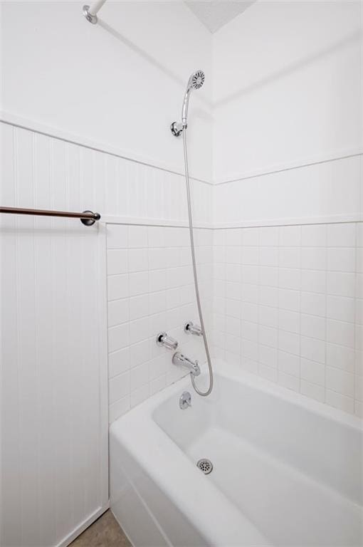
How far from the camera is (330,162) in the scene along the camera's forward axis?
3.38ft

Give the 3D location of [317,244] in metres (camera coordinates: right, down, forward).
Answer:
(0.62, -0.13, 1.08)

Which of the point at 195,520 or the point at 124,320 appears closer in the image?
the point at 195,520

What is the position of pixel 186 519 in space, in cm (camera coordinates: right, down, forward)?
(1, 68, 65)

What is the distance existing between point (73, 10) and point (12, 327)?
1.14 metres

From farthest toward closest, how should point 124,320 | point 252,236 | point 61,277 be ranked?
point 252,236, point 124,320, point 61,277

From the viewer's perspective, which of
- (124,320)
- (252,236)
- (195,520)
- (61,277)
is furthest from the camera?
(252,236)

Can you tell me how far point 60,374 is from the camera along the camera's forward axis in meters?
0.86

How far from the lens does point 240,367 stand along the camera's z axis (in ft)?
4.59

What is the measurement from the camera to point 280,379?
4.04 feet

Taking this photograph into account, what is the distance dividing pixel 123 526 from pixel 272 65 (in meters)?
2.19

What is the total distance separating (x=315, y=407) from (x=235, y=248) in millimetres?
865

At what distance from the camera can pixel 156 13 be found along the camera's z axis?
1132 mm

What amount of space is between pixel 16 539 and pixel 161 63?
1996 millimetres

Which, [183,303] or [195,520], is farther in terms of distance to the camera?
[183,303]

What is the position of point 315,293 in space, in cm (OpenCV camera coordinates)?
(62, 9, 110)

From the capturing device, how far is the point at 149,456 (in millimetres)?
825

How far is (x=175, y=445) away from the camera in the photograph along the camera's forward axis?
0.87m

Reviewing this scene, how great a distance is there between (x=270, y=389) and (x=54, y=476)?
996 mm

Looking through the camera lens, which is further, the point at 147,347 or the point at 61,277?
the point at 147,347

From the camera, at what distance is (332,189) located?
3.36 ft

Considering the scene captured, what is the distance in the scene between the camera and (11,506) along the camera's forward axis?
0.77m

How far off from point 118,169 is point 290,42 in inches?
40.8
